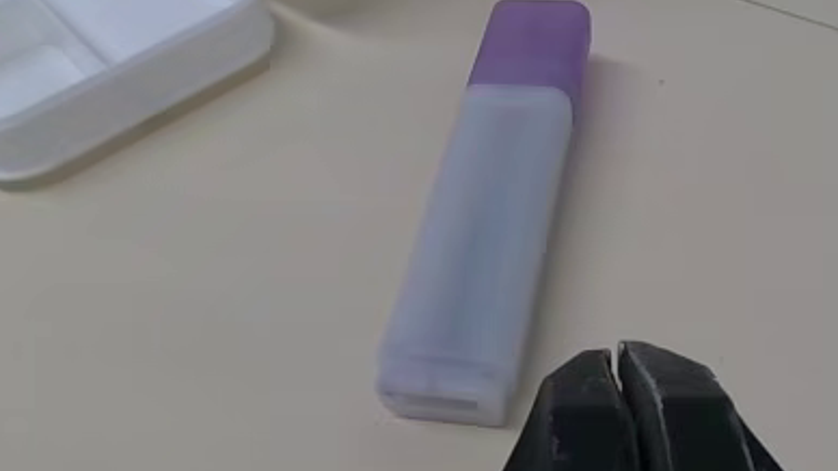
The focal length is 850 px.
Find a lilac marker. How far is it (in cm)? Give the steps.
Pixel: (487, 221)
Edges: (430, 195), (552, 223)
Size in pixels = √((552 − 430)² + (223 − 195)²) = 125 px
Real size ≈ 2.7 cm
Distance from the camera = focal length × real size / size in pixels = 850 × 2.7 / 125 = 18.4 cm
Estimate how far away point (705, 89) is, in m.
0.212
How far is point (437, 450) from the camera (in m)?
0.150
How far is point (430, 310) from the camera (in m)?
0.165
